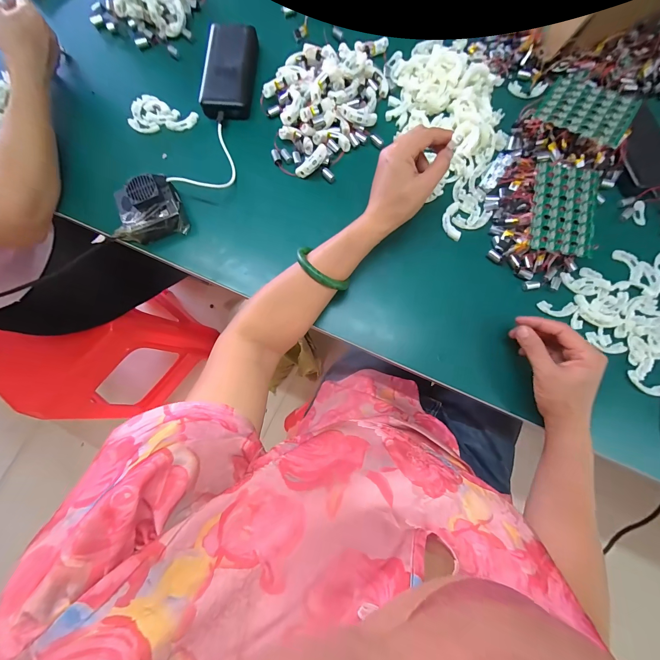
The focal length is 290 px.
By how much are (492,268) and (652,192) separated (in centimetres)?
26.6

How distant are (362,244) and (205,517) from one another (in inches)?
12.38

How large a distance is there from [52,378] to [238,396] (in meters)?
0.677

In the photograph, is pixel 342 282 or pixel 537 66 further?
pixel 537 66

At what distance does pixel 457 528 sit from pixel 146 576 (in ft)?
0.713

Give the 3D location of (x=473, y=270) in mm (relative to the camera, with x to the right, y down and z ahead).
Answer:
(209, -86, 420)

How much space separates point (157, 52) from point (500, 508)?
2.637 ft

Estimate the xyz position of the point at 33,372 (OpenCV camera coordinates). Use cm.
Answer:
(-66.9, 9.6, 65.3)

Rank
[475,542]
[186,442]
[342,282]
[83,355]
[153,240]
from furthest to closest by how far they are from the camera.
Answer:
[83,355] > [153,240] > [342,282] > [475,542] > [186,442]

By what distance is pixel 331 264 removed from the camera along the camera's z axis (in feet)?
1.196

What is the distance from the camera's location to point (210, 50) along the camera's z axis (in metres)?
0.460

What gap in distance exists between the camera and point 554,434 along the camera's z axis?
1.139ft

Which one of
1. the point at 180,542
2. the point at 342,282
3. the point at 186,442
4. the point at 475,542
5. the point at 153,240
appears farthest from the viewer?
the point at 153,240

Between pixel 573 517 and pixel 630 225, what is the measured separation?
1.342ft

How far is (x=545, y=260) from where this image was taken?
1.307 feet

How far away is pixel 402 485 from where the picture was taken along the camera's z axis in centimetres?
23.5

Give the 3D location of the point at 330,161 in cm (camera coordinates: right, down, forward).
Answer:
(0.1, -25.9, 44.4)

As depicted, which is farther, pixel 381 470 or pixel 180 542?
pixel 381 470

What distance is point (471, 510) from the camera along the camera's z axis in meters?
0.245

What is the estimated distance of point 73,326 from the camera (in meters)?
0.645

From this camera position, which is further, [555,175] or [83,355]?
[83,355]

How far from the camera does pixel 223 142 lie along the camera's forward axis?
44.7 cm

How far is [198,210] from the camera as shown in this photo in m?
0.435
